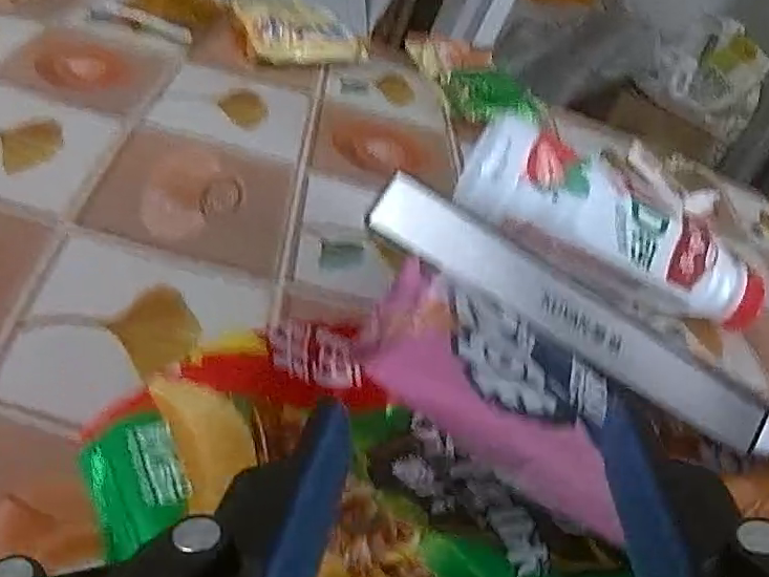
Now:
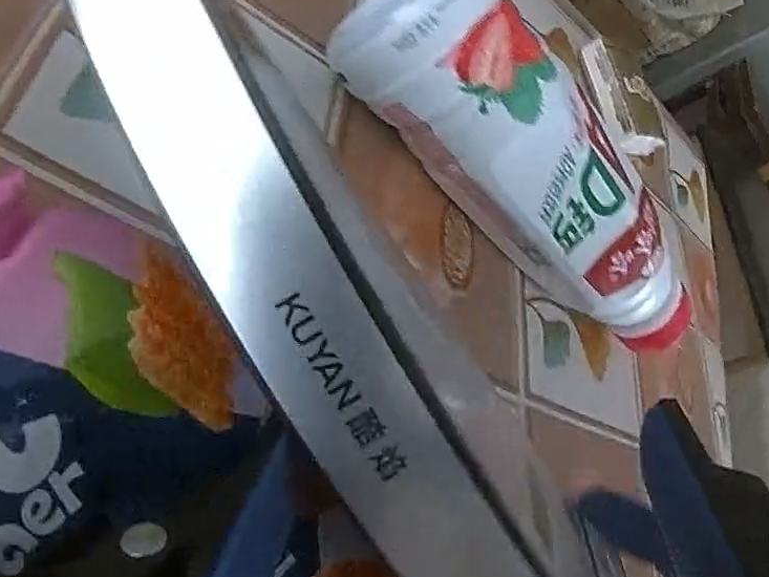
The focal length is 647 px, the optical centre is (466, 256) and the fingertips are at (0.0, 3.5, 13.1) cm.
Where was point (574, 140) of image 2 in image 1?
[617, 194]
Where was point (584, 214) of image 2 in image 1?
[646, 239]
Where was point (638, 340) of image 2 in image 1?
[732, 320]
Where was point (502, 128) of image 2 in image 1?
[571, 205]
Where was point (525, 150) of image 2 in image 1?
[591, 212]
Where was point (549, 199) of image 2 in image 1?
[620, 238]
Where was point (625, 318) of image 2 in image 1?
[714, 305]
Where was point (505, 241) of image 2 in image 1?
[611, 282]
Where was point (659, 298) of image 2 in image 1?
[730, 282]
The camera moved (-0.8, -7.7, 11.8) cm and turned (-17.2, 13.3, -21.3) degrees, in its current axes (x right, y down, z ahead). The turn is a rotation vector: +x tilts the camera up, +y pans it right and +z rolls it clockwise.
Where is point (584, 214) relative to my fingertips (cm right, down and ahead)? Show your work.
Same point in image 1: (646, 239)
Lens distortion: small
With the camera's turn undone = (646, 239) rotated by (17.2, -13.3, 21.3) degrees = (528, 86)
Disparity in y = 86 - 214 = -128 px
Pixels from centre = 86 - 256 = -170 px
Depth = (focal length · move down - pixels from centre · move ahead) / disparity = (647 · (-7.7) - (-170) · 11.8) / (-128) = (-4981.9 - (-2006)) / (-128) = -2975.9 / (-128) = 23.2 cm
Right of the camera = (x - centre x) · depth / focal length = (584 - 466) · 23.2 / 647 = 4.2 cm
Down from the camera = (y - centre y) · depth / focal length = (214 - 256) · 23.2 / 647 = -1.5 cm
Offset = (right, down, depth) - fingertips = (4.2, -1.5, 23.2) - (0.0, 3.5, 13.1) = (4.2, -5.0, 10.1) cm
Is that point where the fingertips would close? no
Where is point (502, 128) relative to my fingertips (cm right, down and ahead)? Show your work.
Same point in image 1: (571, 205)
Lens distortion: small
With the camera's turn undone = (571, 205) rotated by (17.2, -13.3, 21.3) degrees = (473, 21)
Disparity in y = 21 - 128 = -107 px
Pixels from centre = 21 - 256 = -235 px
Depth = (focal length · move down - pixels from centre · move ahead) / disparity = (647 · (-7.7) - (-235) · 11.8) / (-107) = (-4981.9 - (-2773)) / (-107) = -2208.9 / (-107) = 20.6 cm
Right of the camera = (x - centre x) · depth / focal length = (502 - 466) · 20.6 / 647 = 1.1 cm
Down from the camera = (y - centre y) · depth / focal length = (128 - 256) · 20.6 / 647 = -4.1 cm
Offset = (right, down, depth) - fingertips = (1.1, -4.1, 20.6) - (0.0, 3.5, 13.1) = (1.1, -7.6, 7.5) cm
Is that point where the fingertips would close? no
